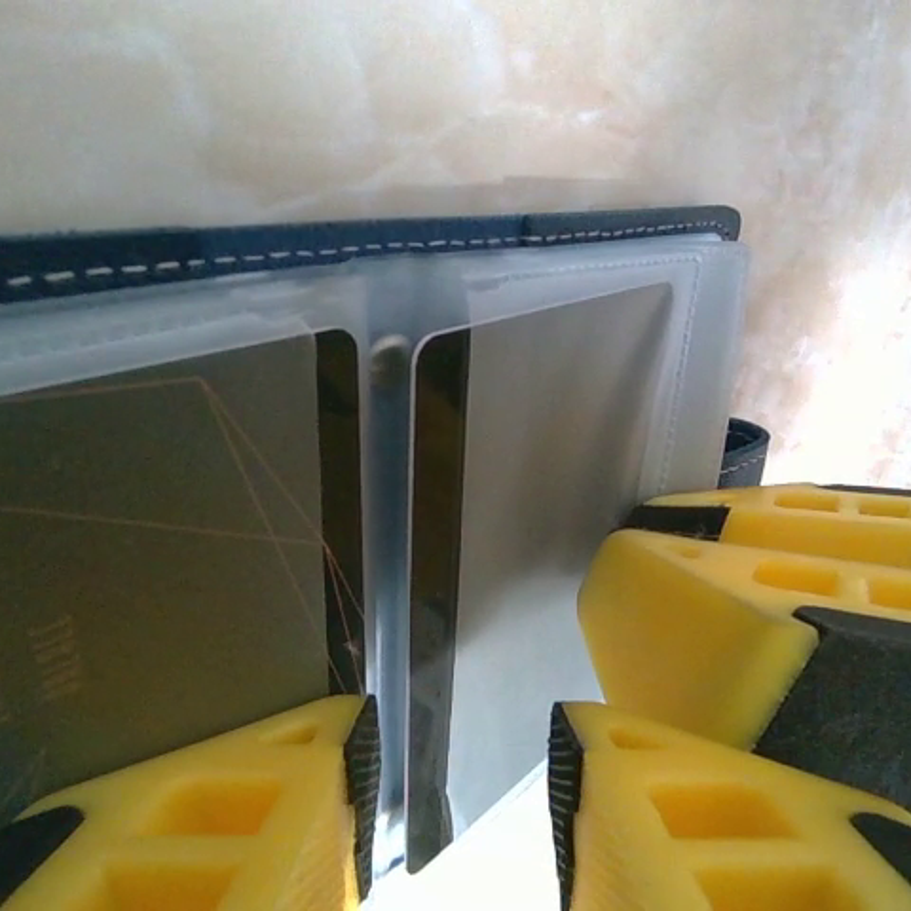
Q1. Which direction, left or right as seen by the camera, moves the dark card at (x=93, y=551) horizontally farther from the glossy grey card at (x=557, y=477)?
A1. Left

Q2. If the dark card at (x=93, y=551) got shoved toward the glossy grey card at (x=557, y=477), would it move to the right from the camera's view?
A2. Yes

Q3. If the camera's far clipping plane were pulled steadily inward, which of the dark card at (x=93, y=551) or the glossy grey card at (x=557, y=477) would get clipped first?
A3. The glossy grey card

